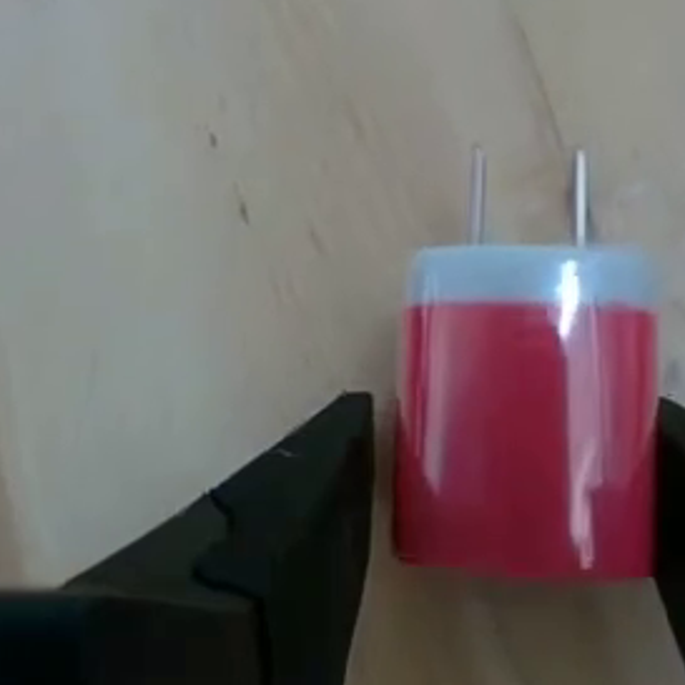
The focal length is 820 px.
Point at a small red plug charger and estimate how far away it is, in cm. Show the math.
Position in the image: (523, 462)
Opposite edges: (402, 362), (656, 368)
Apparent span = sqrt((656 - 402)**2 + (368 - 362)**2) = 254 px
Actual span ~ 2.8 cm
Distance from the camera = focal length * actual span / apparent span = 820 * 2.8 / 254 = 9.0 cm
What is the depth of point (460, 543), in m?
0.09
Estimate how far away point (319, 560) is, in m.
0.08
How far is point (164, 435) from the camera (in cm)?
11.5
